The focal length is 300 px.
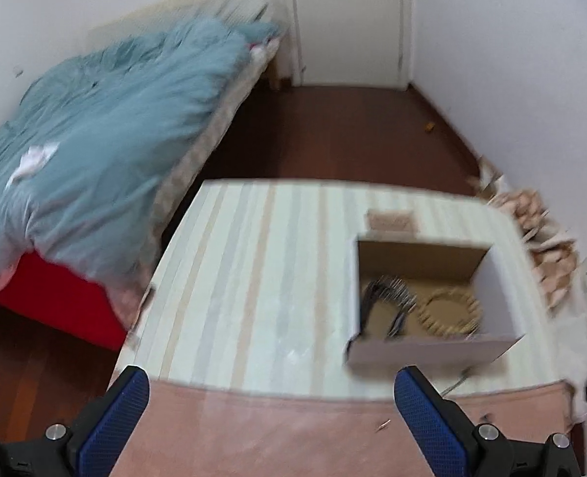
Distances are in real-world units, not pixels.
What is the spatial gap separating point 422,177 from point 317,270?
1.14 meters

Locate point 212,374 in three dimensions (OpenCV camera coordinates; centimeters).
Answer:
(-8.7, 14.5, 29.0)

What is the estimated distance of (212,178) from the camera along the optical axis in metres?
1.35

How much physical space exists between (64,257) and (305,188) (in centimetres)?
39.9

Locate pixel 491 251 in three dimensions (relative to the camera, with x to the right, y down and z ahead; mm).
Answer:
(235, 7, 301)

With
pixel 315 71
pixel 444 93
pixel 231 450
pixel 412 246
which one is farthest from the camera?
pixel 315 71

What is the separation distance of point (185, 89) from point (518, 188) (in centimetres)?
121.8

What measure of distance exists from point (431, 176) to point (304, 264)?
3.862 feet

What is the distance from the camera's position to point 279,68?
85.57 inches

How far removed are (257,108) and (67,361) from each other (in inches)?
72.45

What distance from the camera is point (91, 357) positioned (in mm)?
740

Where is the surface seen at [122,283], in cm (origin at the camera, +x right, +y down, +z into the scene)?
(-26.9, 6.4, 41.6)

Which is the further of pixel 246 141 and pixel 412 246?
pixel 246 141

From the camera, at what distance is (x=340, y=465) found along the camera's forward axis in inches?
8.63

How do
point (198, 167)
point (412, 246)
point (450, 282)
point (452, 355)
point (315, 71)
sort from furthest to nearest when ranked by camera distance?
point (315, 71) → point (198, 167) → point (450, 282) → point (412, 246) → point (452, 355)

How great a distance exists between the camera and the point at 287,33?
1.93 metres

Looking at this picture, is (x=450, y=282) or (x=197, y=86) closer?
(x=450, y=282)

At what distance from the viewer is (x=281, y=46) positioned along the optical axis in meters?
2.02

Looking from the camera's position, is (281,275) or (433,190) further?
(433,190)

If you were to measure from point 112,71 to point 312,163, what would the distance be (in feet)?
4.34

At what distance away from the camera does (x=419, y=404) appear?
0.270 feet

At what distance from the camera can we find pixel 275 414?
0.26 m

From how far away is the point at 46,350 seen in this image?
2.430 ft
